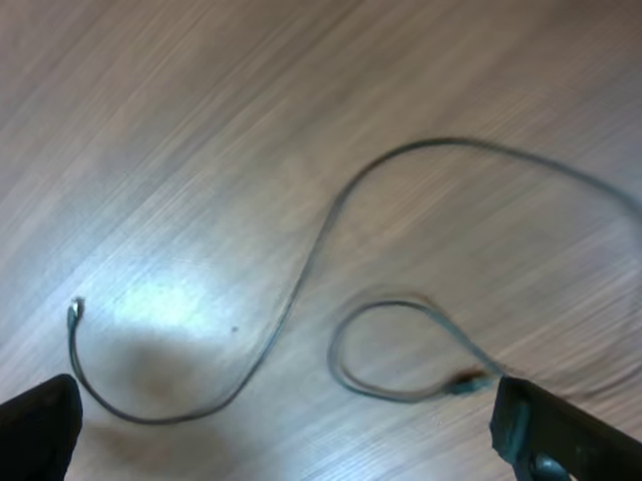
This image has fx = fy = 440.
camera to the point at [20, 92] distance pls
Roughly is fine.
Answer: 14 inches
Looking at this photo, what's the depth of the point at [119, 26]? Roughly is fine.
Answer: 13 inches
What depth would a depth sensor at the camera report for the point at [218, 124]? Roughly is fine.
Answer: 13 inches
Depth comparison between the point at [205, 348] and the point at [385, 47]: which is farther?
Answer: The point at [205, 348]
